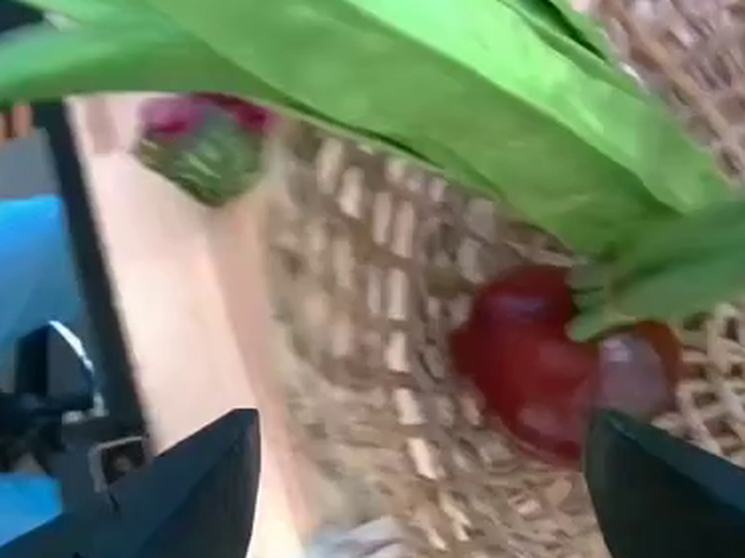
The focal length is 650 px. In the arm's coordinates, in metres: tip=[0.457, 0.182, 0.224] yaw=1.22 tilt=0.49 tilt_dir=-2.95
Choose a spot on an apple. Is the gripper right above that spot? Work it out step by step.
Apple: pixel (542, 367)
Going straight down, the gripper lands at: (507, 403)
Error right in the picture: about 0.015 m
Error up in the picture: about 0.015 m
Picture right, in the arm's axes = (cos(yaw), sin(yaw)) = (cos(1.22), sin(1.22)) = (0.344, 0.939)
Picture up, in the arm's axes = (-sin(yaw), cos(yaw)) = (-0.939, 0.344)
Move = error right * picture right + error up * picture up = 0.015 * (0.344, 0.939) + 0.015 * (-0.939, 0.344) = (-0.009, 0.019) m
New position = tip + move = (0.457, 0.182) + (-0.009, 0.019) = (0.448, 0.201) m
Distance to move = sqrt((-0.009)^2 + 0.019^2) = 0.021 m
Lined up (within 0.02 m)? 0.021 >= 0.02, so no
